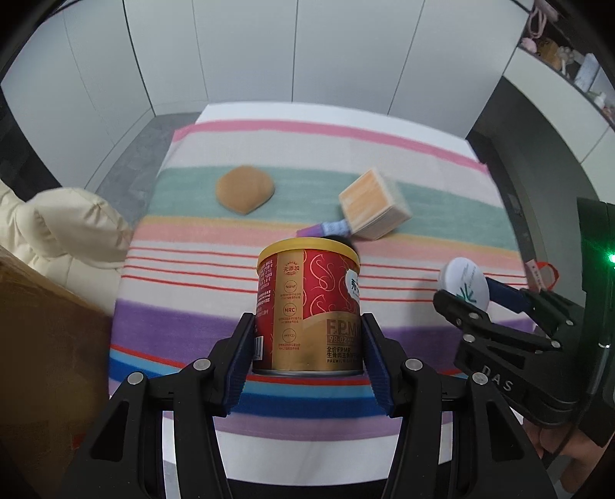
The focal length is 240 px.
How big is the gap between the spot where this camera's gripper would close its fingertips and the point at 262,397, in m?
0.11

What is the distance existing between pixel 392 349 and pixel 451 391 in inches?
1.20

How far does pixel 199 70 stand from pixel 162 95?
32.2 centimetres

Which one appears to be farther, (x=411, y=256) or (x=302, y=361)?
(x=411, y=256)

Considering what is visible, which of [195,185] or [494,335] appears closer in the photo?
[494,335]

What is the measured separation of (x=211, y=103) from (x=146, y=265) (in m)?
1.21

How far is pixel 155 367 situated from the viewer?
17.9 cm

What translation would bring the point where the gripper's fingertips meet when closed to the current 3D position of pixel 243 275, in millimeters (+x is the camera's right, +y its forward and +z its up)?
(-61, 95, 19)

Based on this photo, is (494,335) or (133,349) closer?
(494,335)

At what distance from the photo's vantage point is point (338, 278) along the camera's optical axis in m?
0.10

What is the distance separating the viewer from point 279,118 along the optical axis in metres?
0.34

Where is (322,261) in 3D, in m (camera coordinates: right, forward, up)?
(0.007, 0.104, -0.001)

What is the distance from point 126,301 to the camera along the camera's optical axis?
202 mm

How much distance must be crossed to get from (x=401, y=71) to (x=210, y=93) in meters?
0.95

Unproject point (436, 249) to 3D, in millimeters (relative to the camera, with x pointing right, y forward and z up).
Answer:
(159, 255, 12)

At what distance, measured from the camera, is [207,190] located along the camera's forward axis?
0.27 meters

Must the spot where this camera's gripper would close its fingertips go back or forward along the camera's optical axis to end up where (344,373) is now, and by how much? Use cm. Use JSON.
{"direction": "back", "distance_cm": 4.2}

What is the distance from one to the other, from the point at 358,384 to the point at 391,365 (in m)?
0.14

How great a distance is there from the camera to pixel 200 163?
0.28 m

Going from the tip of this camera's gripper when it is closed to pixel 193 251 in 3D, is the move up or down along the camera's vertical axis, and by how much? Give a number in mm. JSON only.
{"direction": "up", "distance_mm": 43}

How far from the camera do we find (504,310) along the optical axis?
0.748 ft

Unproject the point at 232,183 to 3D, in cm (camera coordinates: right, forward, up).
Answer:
(-8.4, 25.4, 8.7)

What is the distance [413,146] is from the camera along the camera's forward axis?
1.101 ft

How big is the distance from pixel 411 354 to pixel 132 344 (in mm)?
286

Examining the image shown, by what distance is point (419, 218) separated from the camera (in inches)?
10.69

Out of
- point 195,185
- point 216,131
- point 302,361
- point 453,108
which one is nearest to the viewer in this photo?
point 302,361

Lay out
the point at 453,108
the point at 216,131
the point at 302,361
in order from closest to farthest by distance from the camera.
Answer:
the point at 302,361 → the point at 216,131 → the point at 453,108
